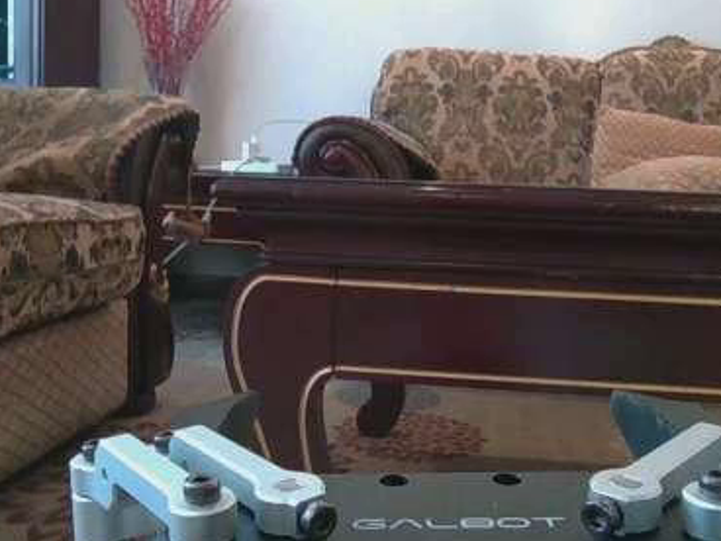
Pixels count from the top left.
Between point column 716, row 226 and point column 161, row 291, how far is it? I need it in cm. 119.0 centimetres.
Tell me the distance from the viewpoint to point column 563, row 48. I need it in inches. 109.5 inches.
